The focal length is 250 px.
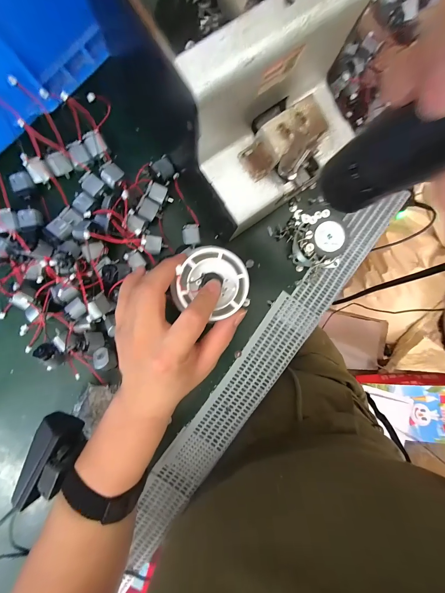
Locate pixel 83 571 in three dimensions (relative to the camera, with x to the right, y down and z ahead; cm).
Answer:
(-10.8, 21.5, 19.5)

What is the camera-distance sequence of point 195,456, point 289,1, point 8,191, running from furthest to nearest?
point 195,456 → point 8,191 → point 289,1

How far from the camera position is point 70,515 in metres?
0.202

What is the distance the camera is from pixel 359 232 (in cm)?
28.7

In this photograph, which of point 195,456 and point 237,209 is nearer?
point 237,209

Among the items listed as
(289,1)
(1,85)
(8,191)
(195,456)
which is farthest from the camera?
(195,456)

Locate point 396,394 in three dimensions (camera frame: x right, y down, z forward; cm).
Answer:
(56.5, 31.8, 81.4)

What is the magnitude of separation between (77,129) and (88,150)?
1.8cm

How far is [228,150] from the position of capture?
193 mm

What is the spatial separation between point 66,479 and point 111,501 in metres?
0.044

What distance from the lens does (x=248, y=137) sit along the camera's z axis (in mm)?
194

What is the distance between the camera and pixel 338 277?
11.24 inches

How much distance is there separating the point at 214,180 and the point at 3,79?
18.0cm

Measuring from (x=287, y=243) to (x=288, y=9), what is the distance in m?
0.182

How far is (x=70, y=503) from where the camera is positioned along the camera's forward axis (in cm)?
20.5

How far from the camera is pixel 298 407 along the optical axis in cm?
30.0

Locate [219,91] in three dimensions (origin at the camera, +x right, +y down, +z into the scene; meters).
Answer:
(-0.002, -0.108, 0.131)

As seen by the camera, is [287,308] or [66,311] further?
[287,308]

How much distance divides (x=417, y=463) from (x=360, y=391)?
0.719m

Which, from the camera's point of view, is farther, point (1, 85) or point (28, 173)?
point (28, 173)

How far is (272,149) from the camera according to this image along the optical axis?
176 millimetres

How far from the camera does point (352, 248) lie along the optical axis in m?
0.287

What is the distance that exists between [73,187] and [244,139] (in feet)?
0.609
